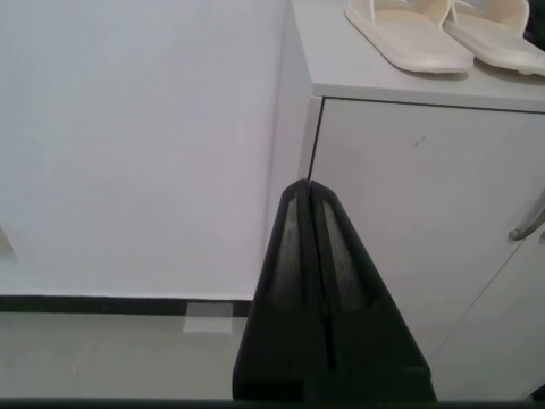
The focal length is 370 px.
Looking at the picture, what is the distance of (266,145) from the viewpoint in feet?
1.776

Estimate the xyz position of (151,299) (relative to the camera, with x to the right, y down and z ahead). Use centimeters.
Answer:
(-25.2, 19.8, 77.3)

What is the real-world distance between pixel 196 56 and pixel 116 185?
25.0 cm

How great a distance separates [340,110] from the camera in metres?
0.226

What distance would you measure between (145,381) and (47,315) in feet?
0.878

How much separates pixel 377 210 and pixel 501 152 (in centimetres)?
9.3

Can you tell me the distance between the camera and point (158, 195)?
0.599 meters

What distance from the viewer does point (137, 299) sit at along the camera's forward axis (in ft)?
2.532

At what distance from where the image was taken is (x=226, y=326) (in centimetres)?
80.1

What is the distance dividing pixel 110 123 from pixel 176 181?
12.5cm

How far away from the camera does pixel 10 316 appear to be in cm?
77.9

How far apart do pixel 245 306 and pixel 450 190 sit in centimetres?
59.7

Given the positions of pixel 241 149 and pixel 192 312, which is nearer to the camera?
pixel 241 149

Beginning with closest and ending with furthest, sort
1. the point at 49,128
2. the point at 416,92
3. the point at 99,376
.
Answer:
the point at 416,92 → the point at 49,128 → the point at 99,376

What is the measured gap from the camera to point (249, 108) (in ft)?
1.646

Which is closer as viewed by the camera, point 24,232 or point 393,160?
point 393,160

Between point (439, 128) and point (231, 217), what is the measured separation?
0.440 metres

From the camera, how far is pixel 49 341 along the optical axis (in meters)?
0.750

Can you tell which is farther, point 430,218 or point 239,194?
point 239,194

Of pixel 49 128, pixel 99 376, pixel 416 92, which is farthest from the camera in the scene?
pixel 99 376

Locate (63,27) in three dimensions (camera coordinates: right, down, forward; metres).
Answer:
(-0.241, -0.203, 0.430)

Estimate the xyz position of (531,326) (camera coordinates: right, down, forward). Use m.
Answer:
(0.318, 0.150, 0.442)

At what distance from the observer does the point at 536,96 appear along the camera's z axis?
0.747 feet
